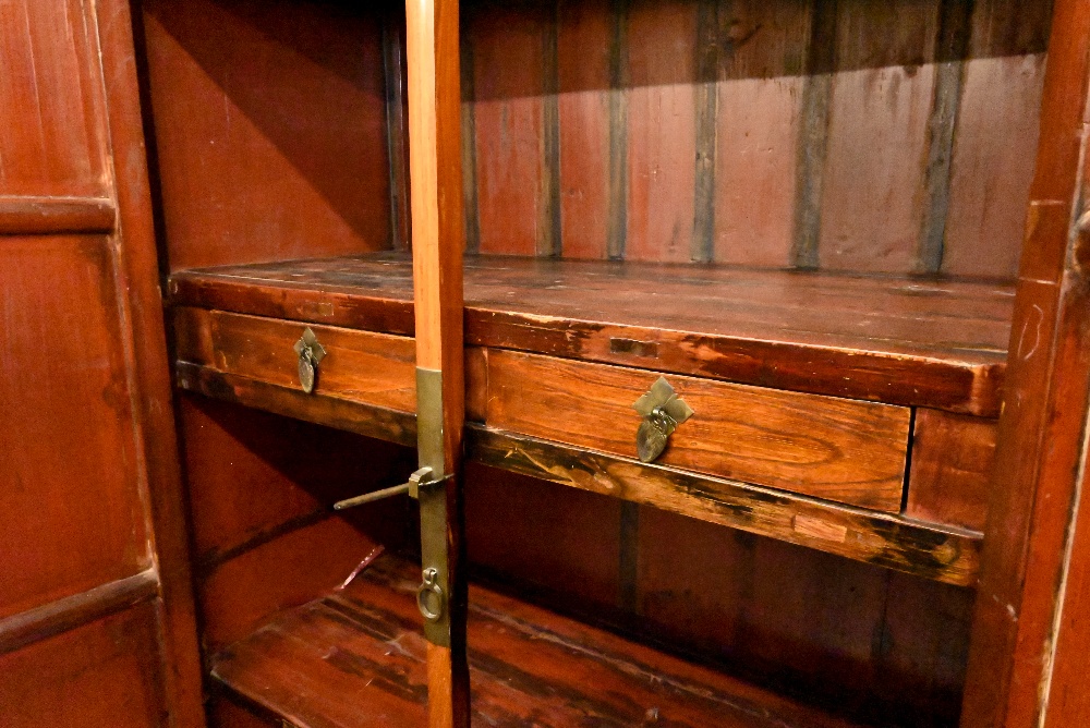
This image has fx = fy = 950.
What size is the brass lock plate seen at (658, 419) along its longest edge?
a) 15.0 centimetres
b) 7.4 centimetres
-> b) 7.4 centimetres
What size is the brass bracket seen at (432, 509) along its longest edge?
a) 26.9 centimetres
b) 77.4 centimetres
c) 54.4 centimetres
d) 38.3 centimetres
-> a) 26.9 centimetres
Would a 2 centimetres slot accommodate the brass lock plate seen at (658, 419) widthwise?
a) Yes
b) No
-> b) No
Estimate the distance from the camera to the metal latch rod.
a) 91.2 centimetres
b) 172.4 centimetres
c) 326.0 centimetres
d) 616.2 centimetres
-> a) 91.2 centimetres
